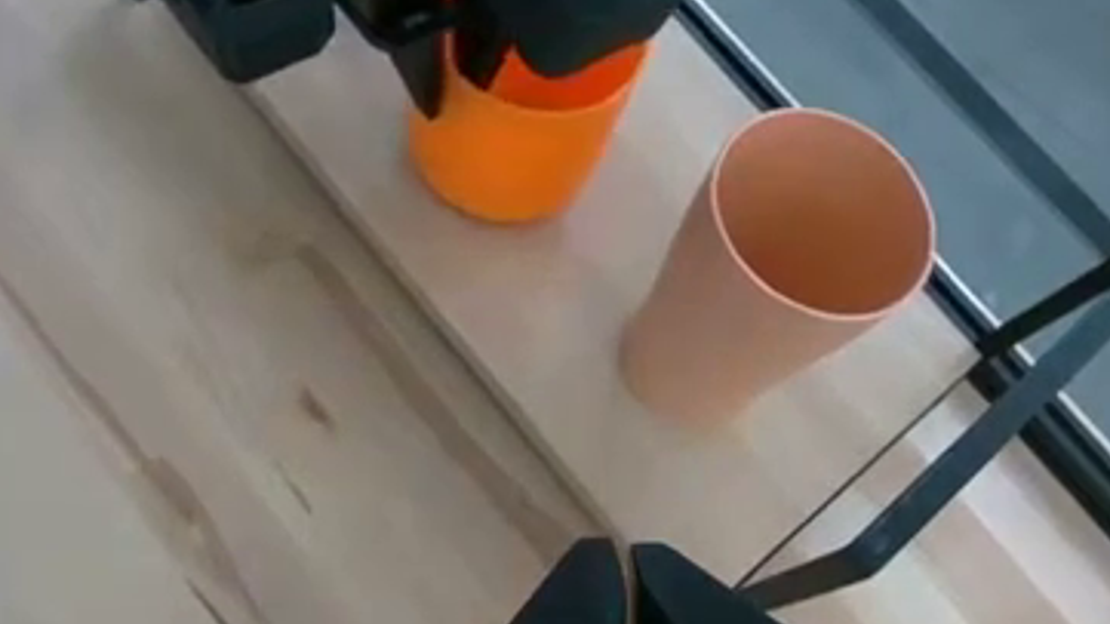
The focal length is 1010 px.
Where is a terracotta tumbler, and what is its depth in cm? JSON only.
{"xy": [797, 256], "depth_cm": 36.9}
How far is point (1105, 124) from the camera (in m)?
1.795
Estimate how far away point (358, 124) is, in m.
0.439
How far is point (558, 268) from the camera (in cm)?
43.6
